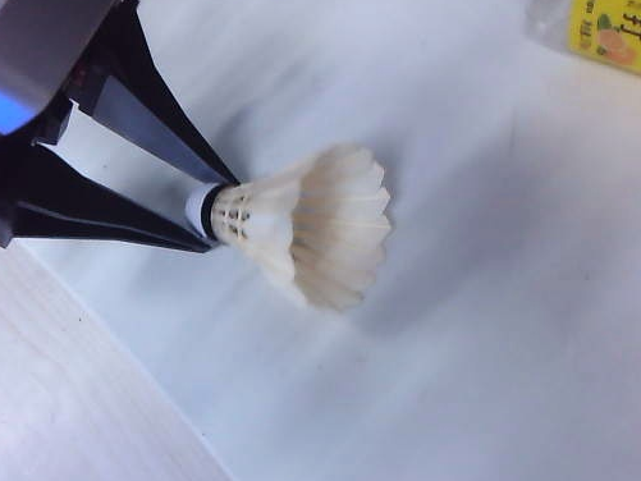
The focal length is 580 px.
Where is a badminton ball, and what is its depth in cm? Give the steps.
Location: (308, 223)
Edge pixels: (279, 174), (323, 306)
Size in pixels = √((323 − 279)² + (306 − 174)²) = 139 px
Actual size ≈ 5.5 cm
Depth = focal length × actual size ÷ size in pixels = 580 × 5.5 ÷ 139 = 22.9 cm
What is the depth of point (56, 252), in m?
0.296
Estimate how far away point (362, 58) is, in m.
0.294
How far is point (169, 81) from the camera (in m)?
0.329
